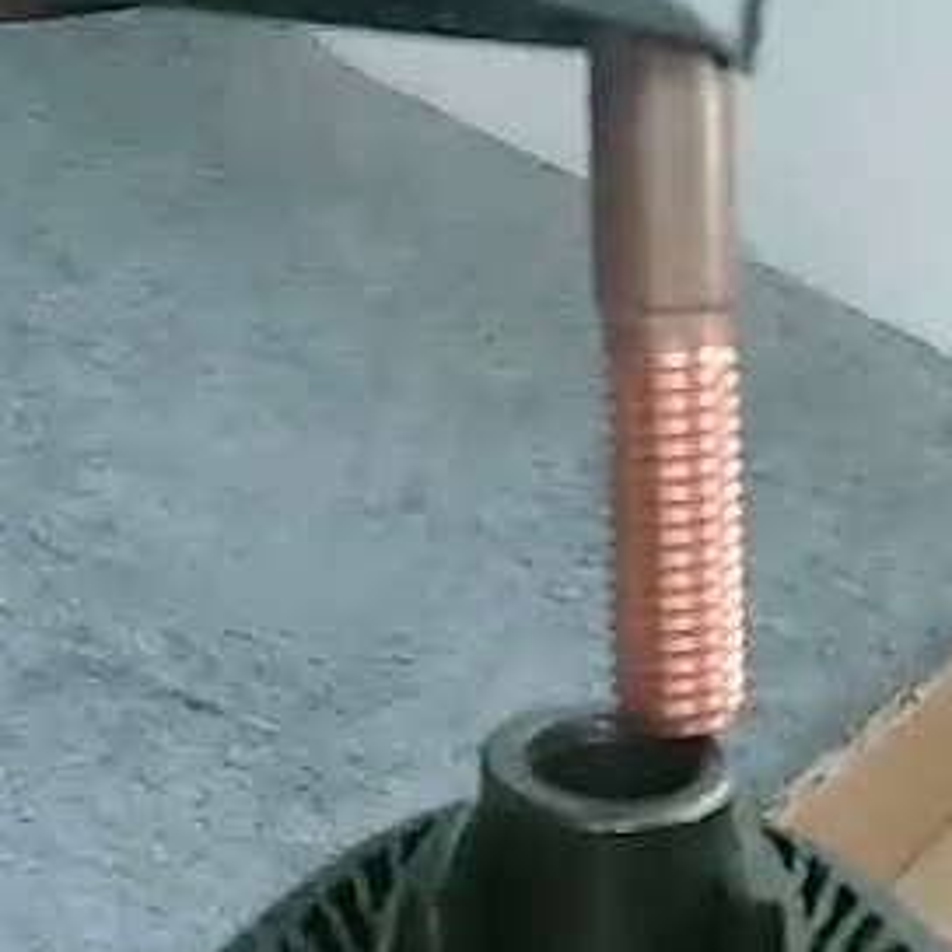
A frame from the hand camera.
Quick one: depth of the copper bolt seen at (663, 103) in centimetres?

11

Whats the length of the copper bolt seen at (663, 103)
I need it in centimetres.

5

